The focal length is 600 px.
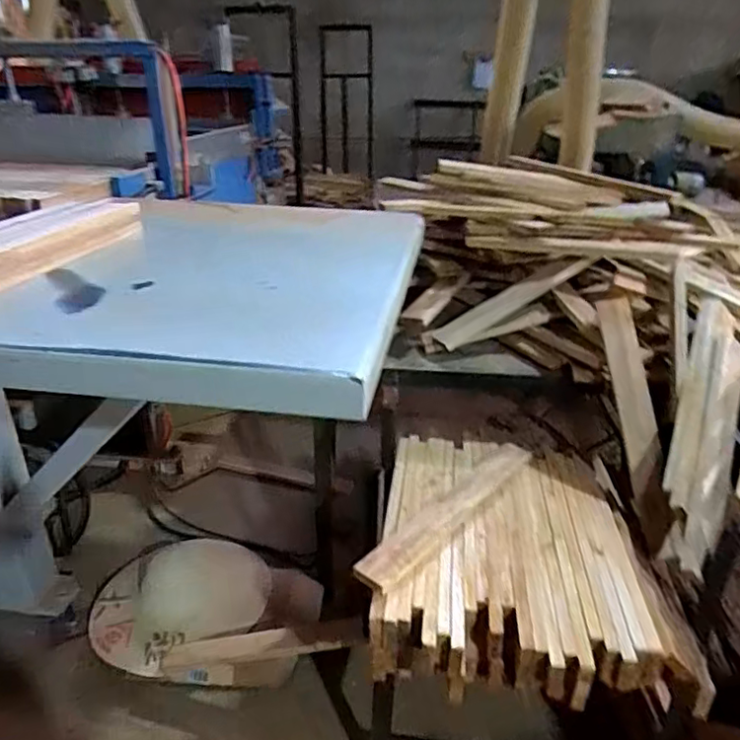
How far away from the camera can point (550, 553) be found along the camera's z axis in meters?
0.960

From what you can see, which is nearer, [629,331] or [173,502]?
[629,331]

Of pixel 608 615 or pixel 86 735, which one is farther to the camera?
pixel 86 735

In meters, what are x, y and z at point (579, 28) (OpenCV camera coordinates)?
(0.728, -1.187, 2.068)

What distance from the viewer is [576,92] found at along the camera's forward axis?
225.0 cm

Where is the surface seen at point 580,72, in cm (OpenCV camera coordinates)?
(77.0, -108.8, 217.8)

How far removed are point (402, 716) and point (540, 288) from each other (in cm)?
96.5

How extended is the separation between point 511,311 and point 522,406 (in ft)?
3.692

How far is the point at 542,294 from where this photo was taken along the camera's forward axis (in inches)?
53.73

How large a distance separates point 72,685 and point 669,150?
2636mm

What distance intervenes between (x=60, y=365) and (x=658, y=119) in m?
2.420

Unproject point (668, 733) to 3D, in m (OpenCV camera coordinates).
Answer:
(0.533, 0.649, 1.063)

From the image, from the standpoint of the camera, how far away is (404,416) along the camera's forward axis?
6.939ft

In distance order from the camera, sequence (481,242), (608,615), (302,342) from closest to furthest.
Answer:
(608,615) < (302,342) < (481,242)

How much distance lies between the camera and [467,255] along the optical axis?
1487 millimetres

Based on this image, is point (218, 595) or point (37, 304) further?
point (218, 595)

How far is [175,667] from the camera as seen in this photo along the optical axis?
1271 mm

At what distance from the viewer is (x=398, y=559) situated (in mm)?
910

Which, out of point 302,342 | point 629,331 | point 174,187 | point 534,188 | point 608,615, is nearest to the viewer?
point 608,615

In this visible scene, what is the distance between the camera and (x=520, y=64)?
220.0cm

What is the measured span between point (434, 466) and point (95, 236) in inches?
30.59

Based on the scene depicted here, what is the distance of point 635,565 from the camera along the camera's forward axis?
3.083 feet

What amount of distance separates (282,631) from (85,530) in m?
0.826
